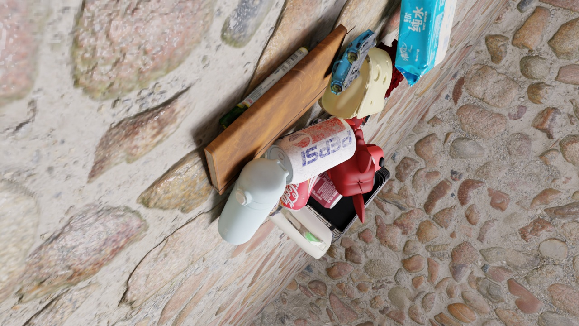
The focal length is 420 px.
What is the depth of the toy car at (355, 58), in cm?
56.0
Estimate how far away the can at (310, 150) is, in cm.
67.2
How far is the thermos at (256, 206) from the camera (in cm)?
62.8
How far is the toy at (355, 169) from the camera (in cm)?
80.2
